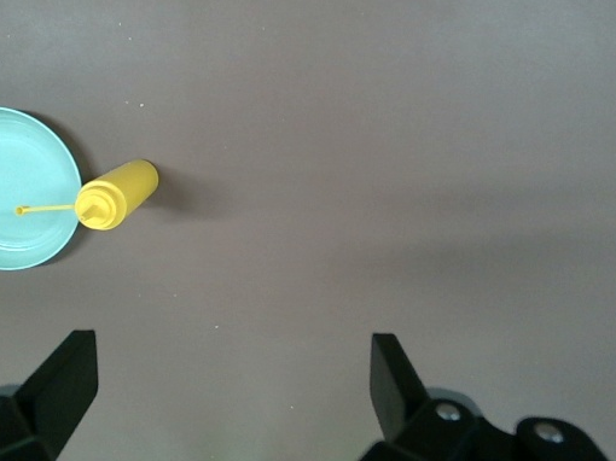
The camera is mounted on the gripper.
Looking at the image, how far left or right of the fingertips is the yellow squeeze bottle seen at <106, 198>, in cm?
About 13.4 cm left, I think.
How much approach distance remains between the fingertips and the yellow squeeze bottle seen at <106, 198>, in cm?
26.2 cm from the fingertips.
